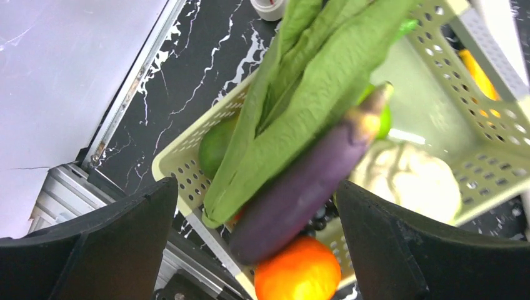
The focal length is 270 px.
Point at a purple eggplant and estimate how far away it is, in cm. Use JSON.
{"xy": [300, 187], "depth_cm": 21.9}
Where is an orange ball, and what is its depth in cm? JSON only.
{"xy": [297, 272], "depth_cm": 24.2}
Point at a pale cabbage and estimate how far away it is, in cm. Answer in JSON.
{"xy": [409, 178], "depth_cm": 19.7}
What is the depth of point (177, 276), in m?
0.39
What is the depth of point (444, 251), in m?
0.06
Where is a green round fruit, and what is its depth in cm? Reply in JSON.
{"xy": [215, 147], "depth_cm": 27.4}
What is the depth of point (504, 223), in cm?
30.2
